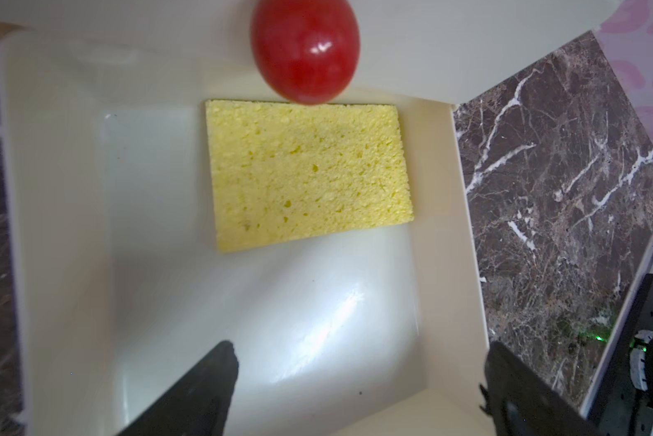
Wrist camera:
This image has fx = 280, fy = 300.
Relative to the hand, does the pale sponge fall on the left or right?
left
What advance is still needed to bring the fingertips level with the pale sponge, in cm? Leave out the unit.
9.2
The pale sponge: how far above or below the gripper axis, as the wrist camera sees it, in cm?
2.8 up
